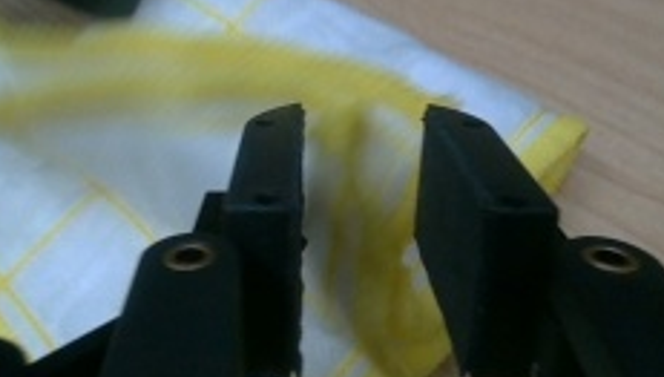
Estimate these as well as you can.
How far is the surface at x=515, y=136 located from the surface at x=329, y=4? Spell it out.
Sixty-five millimetres.
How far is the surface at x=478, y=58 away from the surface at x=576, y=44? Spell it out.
Thirty-one millimetres.
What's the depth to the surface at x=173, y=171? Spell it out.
One hundred forty-nine millimetres.
